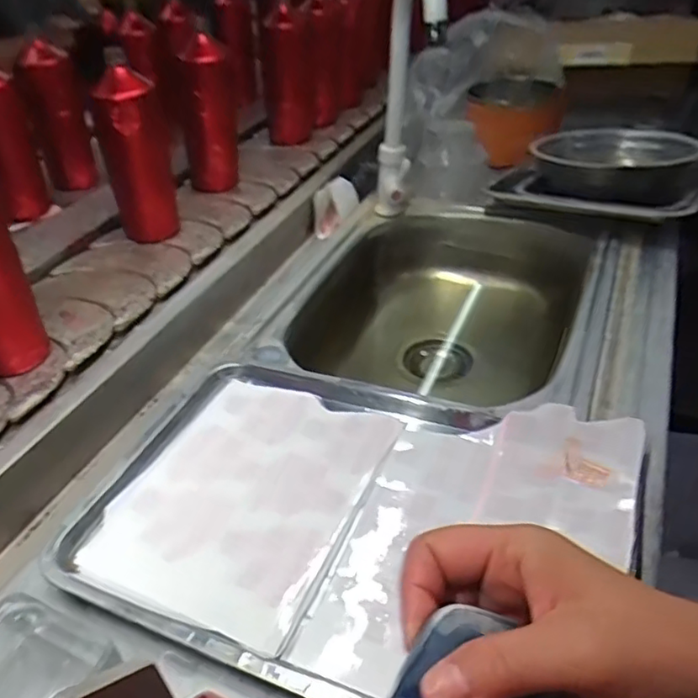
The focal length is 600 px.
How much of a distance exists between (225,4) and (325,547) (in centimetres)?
116.2

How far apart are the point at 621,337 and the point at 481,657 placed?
0.509 m

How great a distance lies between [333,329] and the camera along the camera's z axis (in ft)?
3.068

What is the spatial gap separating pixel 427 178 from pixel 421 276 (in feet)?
0.543

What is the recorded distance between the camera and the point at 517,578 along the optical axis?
0.231 m

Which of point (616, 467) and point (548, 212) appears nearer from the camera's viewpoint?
point (616, 467)

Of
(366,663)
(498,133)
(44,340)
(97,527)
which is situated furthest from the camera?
(498,133)

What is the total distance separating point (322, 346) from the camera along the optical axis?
3.084ft

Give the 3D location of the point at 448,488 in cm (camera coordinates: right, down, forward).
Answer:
(7.8, 11.1, 47.0)

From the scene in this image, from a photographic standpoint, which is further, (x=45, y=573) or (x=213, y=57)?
(x=213, y=57)

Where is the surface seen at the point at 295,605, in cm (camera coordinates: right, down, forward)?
(-3.5, 17.3, 38.1)

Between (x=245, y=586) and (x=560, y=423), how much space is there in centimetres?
28.3

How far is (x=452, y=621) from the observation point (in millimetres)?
222

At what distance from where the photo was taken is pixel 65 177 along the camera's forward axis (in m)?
0.975

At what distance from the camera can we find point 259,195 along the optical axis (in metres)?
0.928

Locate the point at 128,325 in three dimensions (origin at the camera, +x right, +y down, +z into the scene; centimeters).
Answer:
(-24.3, -2.6, 64.3)

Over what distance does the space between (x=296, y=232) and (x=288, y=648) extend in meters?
0.642

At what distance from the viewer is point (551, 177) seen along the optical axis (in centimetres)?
86.7

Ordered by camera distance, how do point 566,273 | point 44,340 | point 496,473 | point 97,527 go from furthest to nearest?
point 566,273
point 44,340
point 496,473
point 97,527

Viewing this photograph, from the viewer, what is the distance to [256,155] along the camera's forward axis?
105.4 cm

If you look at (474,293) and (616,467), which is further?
(474,293)

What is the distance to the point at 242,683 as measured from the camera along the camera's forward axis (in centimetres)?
33.5

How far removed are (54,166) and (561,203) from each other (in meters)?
0.761
